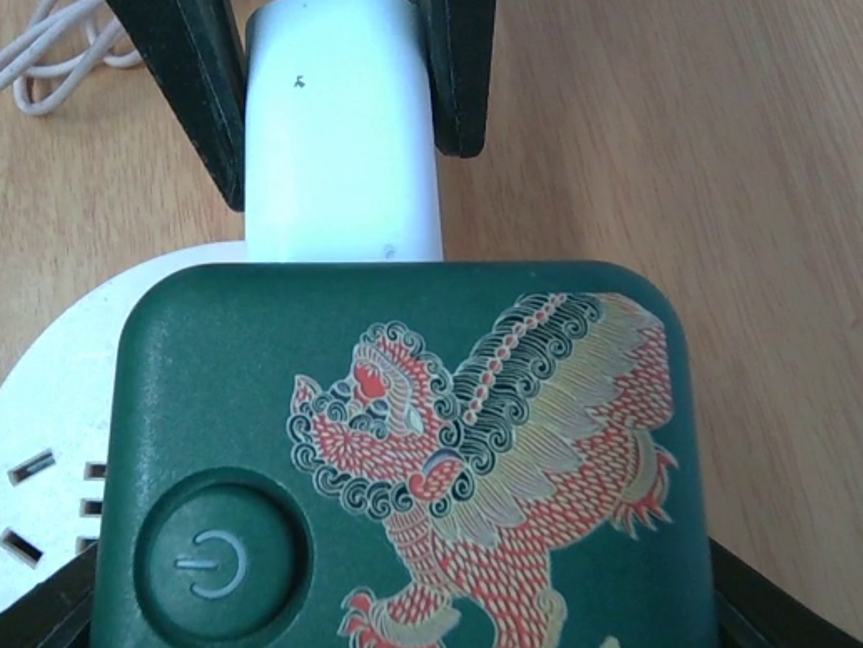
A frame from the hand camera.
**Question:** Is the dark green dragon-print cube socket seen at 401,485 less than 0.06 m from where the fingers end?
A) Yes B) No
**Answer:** A

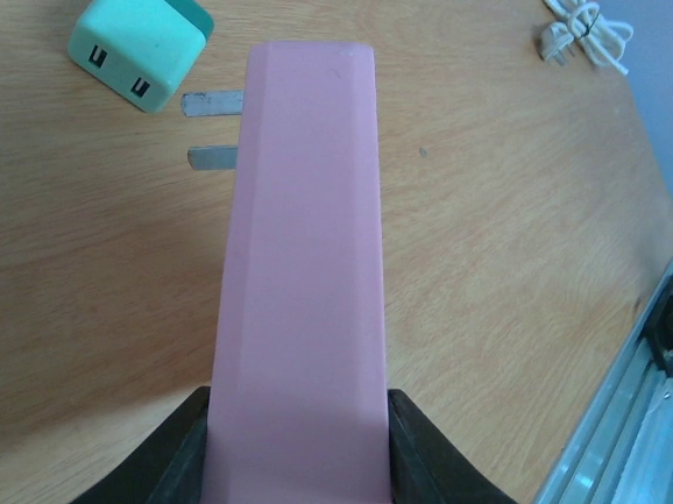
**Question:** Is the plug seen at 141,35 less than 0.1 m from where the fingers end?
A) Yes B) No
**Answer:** B

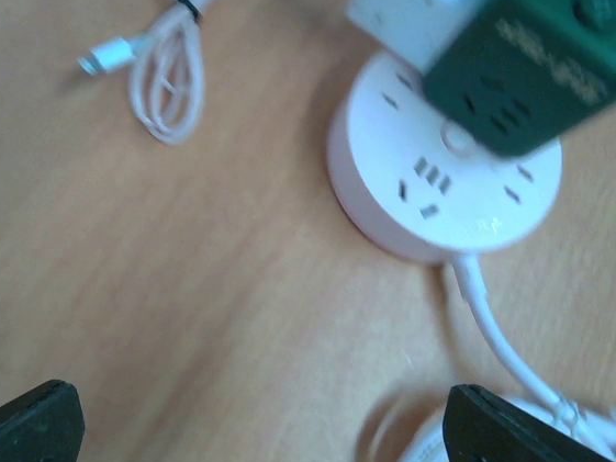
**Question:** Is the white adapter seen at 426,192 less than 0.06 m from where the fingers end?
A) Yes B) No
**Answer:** B

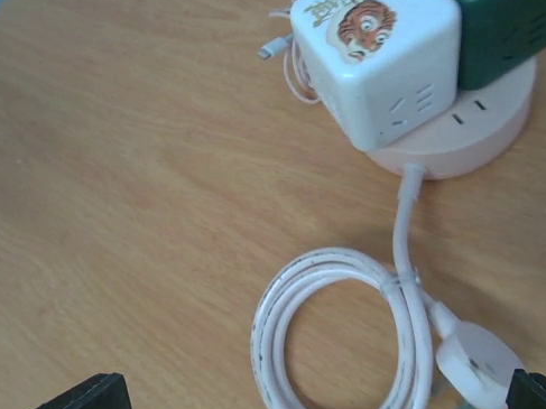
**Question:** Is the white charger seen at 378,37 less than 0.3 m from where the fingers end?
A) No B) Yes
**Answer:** B

